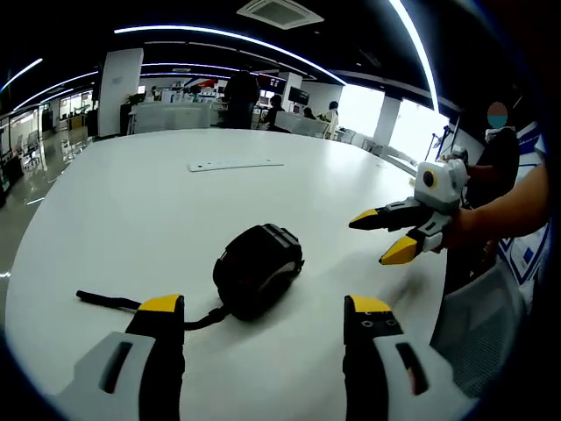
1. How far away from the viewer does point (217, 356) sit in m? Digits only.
0.123
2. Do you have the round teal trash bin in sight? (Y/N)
N
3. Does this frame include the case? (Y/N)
Y
